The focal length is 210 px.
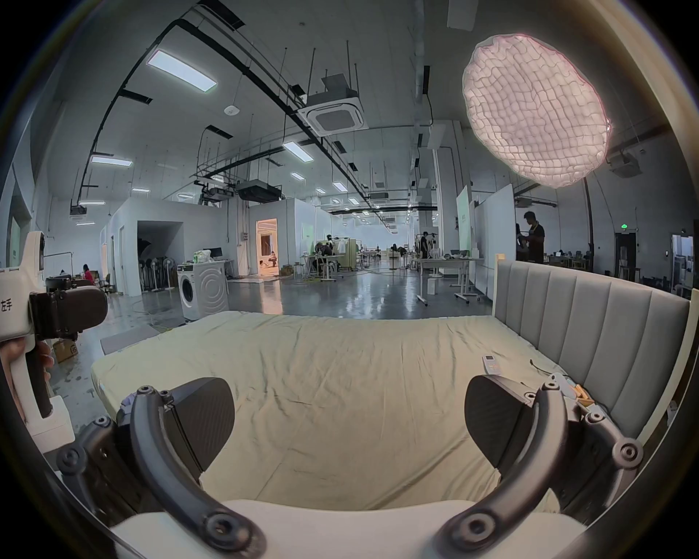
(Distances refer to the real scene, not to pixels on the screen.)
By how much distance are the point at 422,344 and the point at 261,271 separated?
7840 millimetres

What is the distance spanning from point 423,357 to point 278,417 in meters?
0.56

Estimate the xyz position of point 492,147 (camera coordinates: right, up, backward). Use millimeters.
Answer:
(862, 803, -884)

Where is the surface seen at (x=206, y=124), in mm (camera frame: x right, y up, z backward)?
(-4374, 4751, -4108)

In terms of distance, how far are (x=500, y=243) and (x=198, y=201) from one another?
9.18m

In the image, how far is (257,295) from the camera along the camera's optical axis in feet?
14.73

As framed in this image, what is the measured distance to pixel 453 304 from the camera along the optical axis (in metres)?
3.05

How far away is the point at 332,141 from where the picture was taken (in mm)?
6432

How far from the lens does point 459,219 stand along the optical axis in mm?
4089

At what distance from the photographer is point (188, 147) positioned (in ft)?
15.98

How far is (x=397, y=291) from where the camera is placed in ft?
14.39

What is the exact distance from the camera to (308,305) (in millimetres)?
3578

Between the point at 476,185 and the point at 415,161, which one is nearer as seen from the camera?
the point at 476,185

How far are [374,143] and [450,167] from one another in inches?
119.35

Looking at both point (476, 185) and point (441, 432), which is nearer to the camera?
point (441, 432)

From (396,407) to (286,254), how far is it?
7402 mm

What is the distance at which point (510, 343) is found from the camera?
70.9 centimetres

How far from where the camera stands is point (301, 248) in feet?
24.14

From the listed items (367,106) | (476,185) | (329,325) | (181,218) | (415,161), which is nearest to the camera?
(329,325)

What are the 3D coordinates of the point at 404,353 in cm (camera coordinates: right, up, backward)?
(22.2, -29.9, -78.7)

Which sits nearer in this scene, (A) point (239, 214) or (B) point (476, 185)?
(B) point (476, 185)

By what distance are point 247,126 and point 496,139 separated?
6.95 meters

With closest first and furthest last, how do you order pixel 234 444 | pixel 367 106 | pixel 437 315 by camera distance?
1. pixel 234 444
2. pixel 437 315
3. pixel 367 106
